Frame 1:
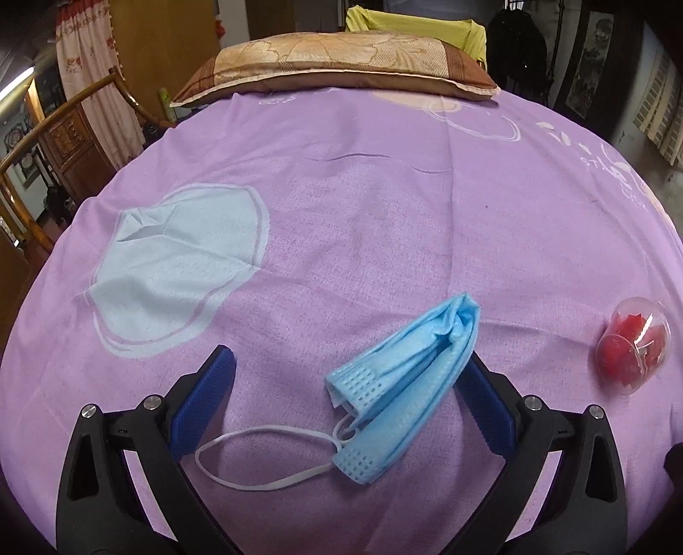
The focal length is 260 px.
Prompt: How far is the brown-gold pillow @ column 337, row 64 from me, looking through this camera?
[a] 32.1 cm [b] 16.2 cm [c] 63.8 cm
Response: [a]

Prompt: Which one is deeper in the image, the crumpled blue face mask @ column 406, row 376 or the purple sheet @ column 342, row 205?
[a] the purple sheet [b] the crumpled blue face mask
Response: [a]

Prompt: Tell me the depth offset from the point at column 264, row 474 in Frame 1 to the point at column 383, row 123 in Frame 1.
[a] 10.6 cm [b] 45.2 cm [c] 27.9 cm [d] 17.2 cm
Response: [d]

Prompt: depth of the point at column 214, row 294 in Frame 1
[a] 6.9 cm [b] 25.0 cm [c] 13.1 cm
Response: [c]

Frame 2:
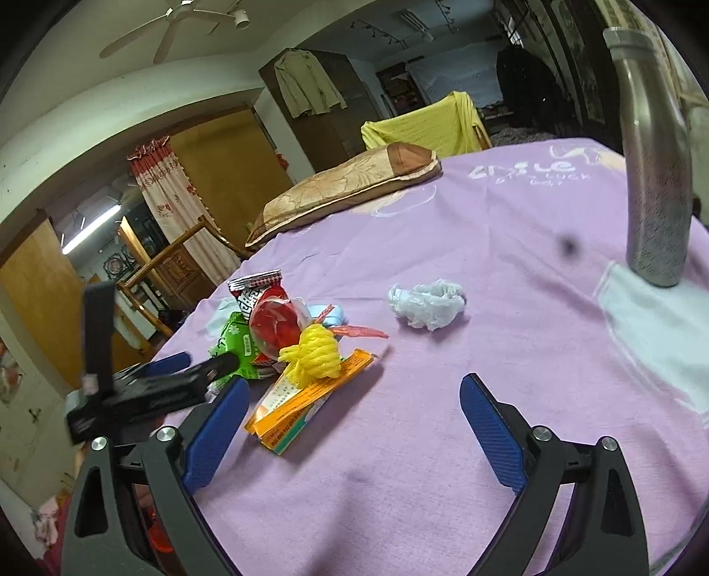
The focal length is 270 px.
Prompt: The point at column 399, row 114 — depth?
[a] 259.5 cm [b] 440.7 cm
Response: [b]

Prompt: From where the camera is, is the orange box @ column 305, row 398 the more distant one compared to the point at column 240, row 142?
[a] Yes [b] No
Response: [b]

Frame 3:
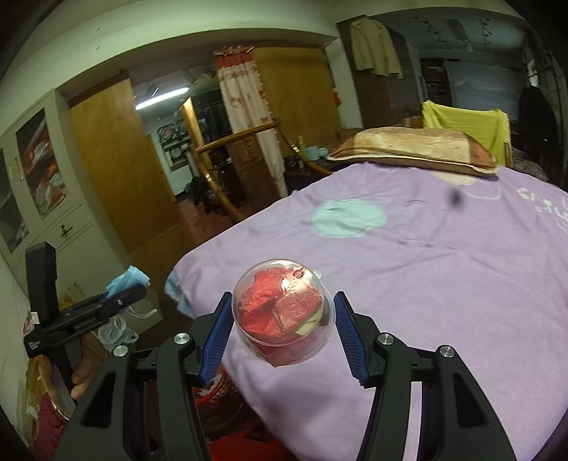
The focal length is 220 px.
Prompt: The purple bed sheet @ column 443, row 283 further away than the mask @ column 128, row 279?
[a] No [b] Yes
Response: [b]

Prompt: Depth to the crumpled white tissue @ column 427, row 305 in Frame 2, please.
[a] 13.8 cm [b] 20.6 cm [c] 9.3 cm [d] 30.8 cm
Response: [b]

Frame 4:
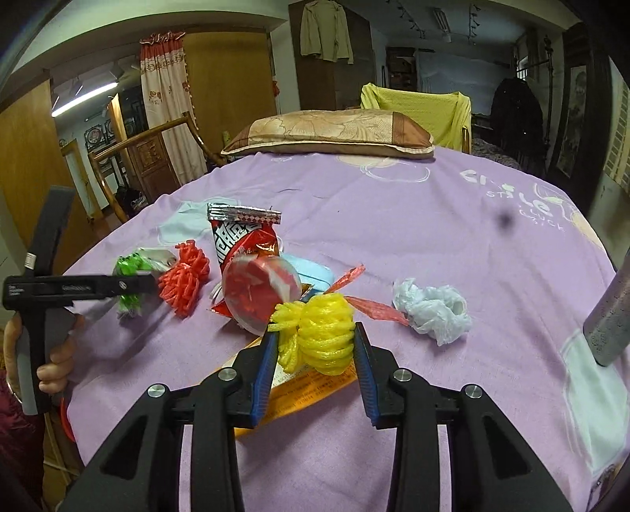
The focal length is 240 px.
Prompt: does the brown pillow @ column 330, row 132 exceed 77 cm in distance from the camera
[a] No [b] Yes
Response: [a]

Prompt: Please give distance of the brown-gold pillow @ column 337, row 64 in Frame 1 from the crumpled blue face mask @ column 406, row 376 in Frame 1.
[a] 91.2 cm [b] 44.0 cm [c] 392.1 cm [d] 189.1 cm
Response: [b]

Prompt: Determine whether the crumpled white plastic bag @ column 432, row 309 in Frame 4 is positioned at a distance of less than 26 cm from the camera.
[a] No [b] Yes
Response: [b]

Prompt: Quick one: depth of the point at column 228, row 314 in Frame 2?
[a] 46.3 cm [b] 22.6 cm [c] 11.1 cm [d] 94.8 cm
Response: [a]

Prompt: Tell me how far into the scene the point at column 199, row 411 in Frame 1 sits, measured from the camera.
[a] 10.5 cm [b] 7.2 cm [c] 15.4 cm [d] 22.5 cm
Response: [b]

